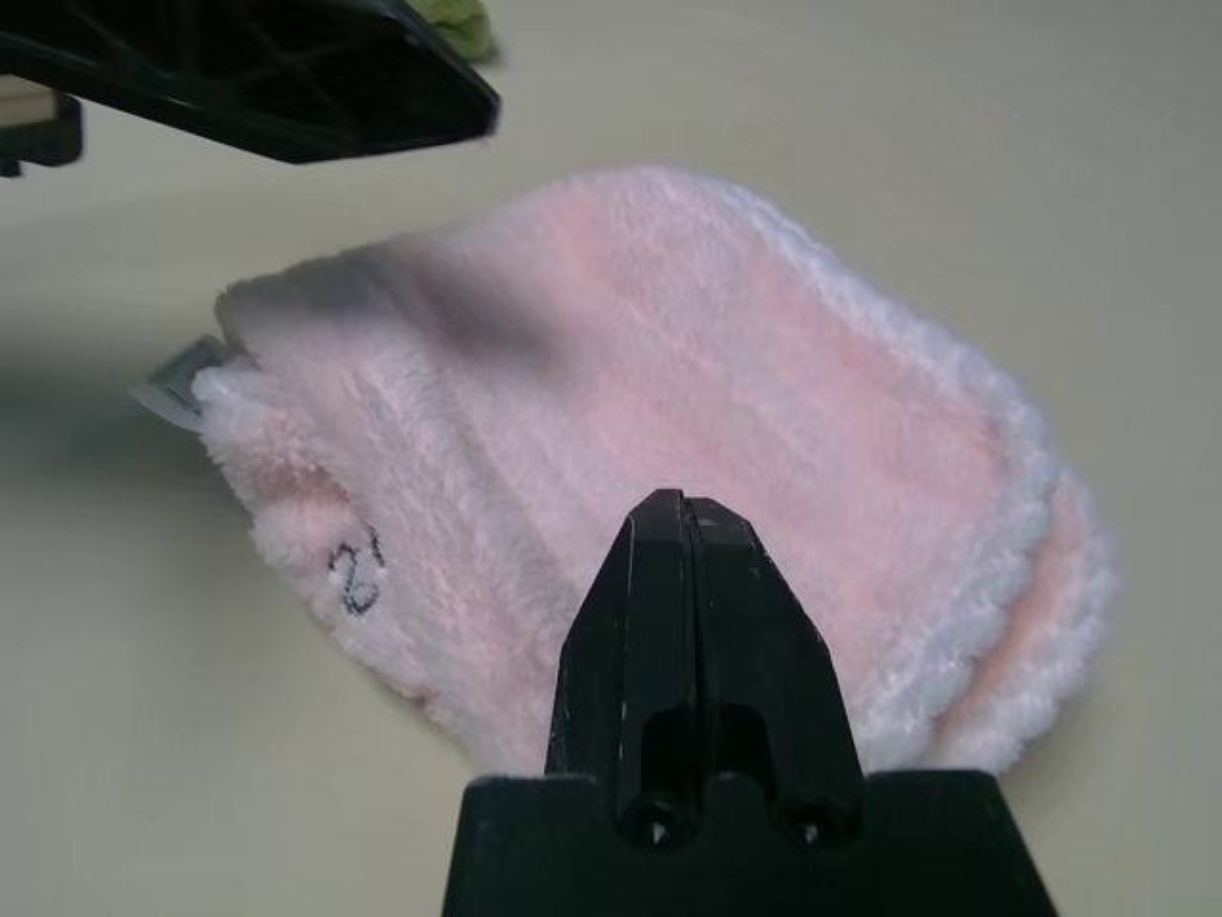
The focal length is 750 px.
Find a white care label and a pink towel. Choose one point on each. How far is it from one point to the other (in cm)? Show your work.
White care label: at (180, 405), depth: about 15.4 cm
Pink towel: at (443, 411), depth: about 14.8 cm
Offset in the image plane: about 5.6 cm
Depth offset = 15.4 - 14.8 = 0.6 cm
Total distance = sqrt(offset in the image plane^2 + depth offset^2) = sqrt(5.6^2 + 0.6^2) = 5.6 cm
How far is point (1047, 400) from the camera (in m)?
0.22
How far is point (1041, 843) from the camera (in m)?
0.13
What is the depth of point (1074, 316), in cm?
26.0
